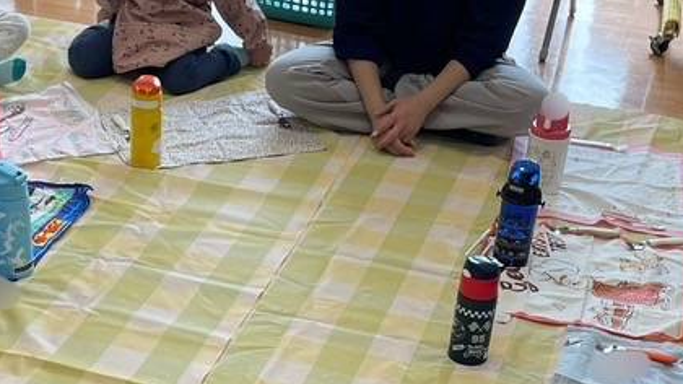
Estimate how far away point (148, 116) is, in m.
3.268
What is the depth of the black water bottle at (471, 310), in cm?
257.0
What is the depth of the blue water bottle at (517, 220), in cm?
283.4
